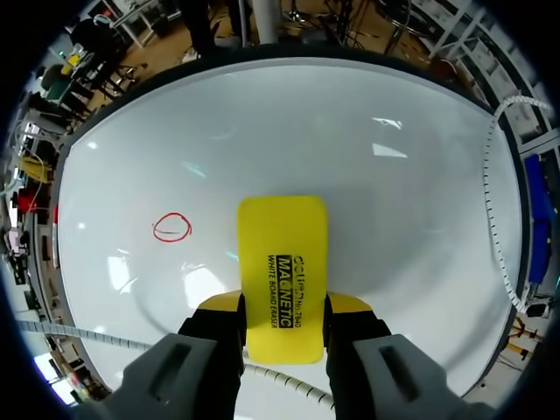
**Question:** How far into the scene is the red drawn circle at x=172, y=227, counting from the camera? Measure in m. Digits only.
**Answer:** 0.128

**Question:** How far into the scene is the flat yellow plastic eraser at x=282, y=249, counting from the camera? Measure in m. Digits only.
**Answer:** 0.089

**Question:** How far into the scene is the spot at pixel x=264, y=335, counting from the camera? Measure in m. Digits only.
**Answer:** 0.087

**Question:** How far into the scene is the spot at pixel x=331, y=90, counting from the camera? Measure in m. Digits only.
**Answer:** 0.131

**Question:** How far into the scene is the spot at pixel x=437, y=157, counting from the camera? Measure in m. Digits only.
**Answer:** 0.122

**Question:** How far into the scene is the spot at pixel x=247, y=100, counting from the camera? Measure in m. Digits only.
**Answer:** 0.134

